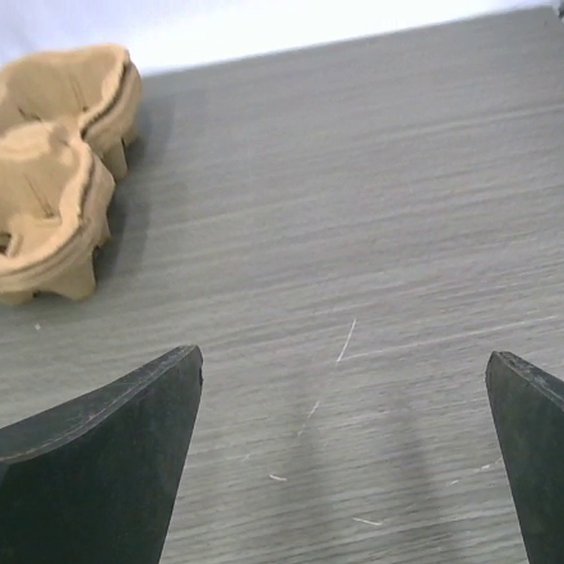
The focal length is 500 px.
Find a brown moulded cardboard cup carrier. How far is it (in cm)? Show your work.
Pixel: (26, 197)
Edge pixels: (27, 124), (27, 300)
Size in pixels = 300 - 124 = 176 px
Real size ≈ 11.1 cm
Distance from the camera = focal length × real size / size in pixels = 500 × 11.1 / 176 = 31.5 cm
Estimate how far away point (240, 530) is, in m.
0.227
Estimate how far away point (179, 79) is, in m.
0.446
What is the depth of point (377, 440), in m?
0.245
